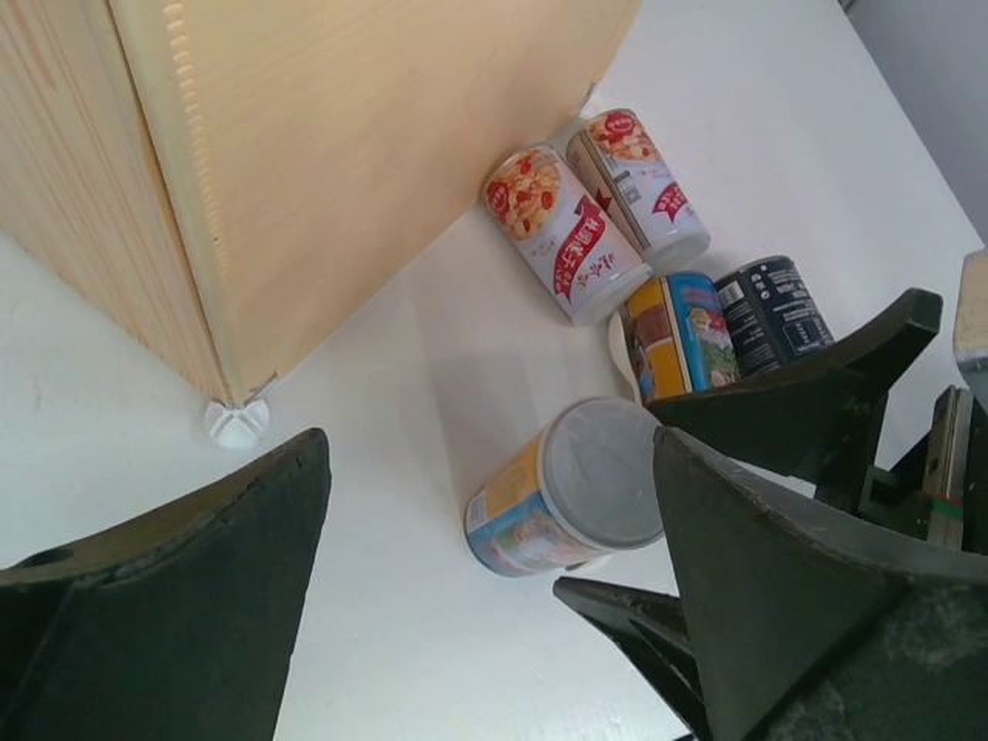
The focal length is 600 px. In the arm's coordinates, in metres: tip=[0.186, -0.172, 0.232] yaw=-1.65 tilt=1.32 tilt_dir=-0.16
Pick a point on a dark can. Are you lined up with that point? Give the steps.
Dark can: at (777, 328)
Spot straight below the gripper: (380, 561)
Gap right in the picture ≈ 0.254 m
Gap up in the picture ≈ 0.155 m
Picture right, in the arm's axes = (cos(yaw), sin(yaw)) = (cos(-1.65), sin(-1.65)) = (-0.079, -0.997)
Picture up, in the arm's axes = (-sin(yaw), cos(yaw)) = (0.997, -0.079)
Move = gap right × picture right + gap up × picture up = 0.254 × (-0.079, -0.997) + 0.155 × (0.997, -0.079) = (0.134, -0.265) m
New position = tip + move = (0.186, -0.172) + (0.134, -0.265) = (0.320, -0.437) m
Length of the move = √(0.134² + (-0.265)²) = 0.297 m
Lined up (within 0.02 m)? 0.297 ≥ 0.02, so no
